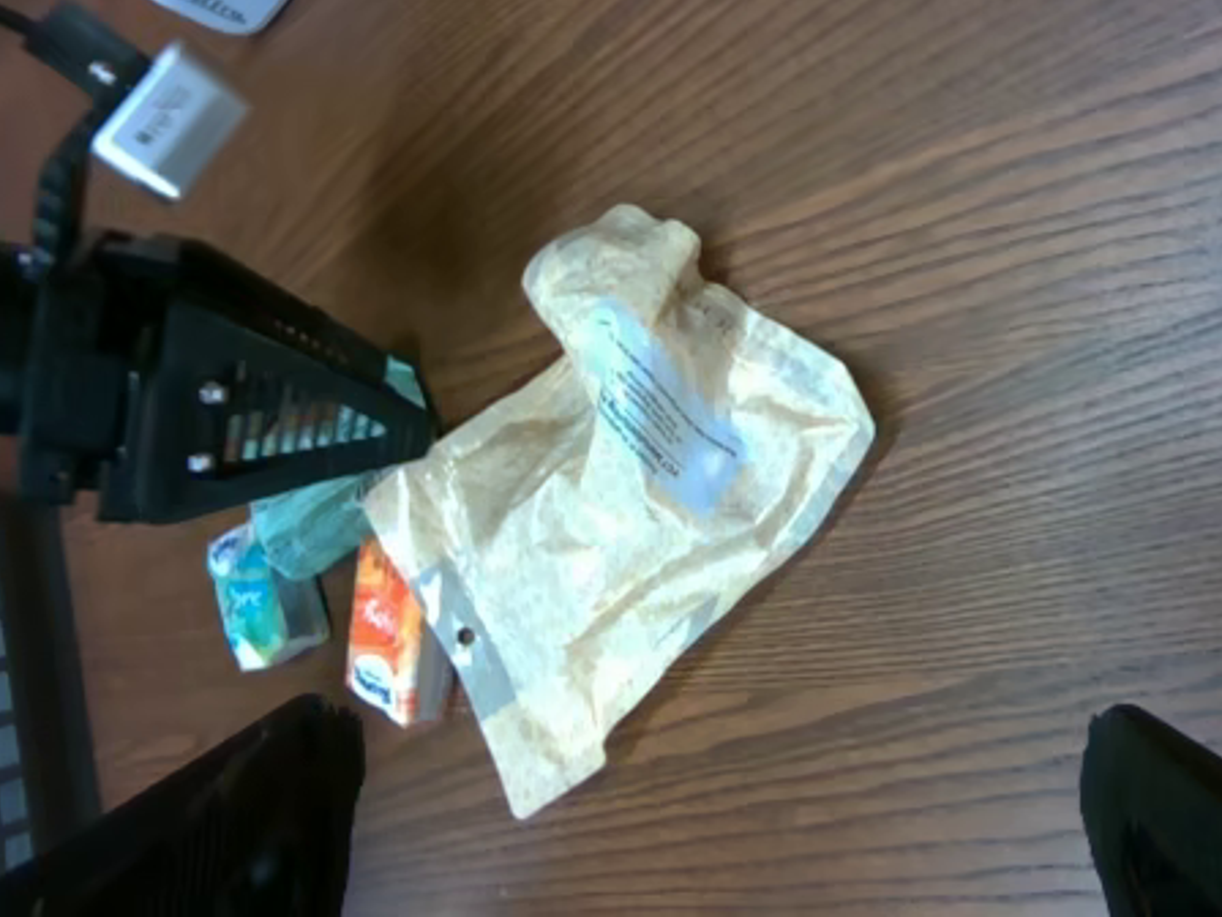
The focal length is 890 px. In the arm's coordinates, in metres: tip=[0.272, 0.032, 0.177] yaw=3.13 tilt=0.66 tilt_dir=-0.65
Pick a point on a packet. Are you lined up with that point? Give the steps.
Packet: pixel (587, 522)
Where the gripper would land if lowered vertically: (1088, 518)
Offset right in the image ≈ -0.162 m
Offset up in the image ≈ -0.012 m
Image right, in the arm's axes = (cos(yaw), sin(yaw)) = (cos(3.13), sin(3.13)) = (-1.000, 0.012)
Image up, in the arm's axes = (-sin(yaw), cos(yaw)) = (-0.012, -1.000)
Move = offset right * image right + offset up * image up = -0.162 * (-1.000, 0.012) + (-0.012) * (-0.012, -1.000) = (0.162, 0.010) m
Goal = tip + move = (0.272, 0.032) + (0.162, 0.010) = (0.434, 0.042) m
Length of the move = sqrt(0.162^2 + 0.010^2) = 0.162 m
Lined up (within 0.02 m)? 0.162 >= 0.02, so no
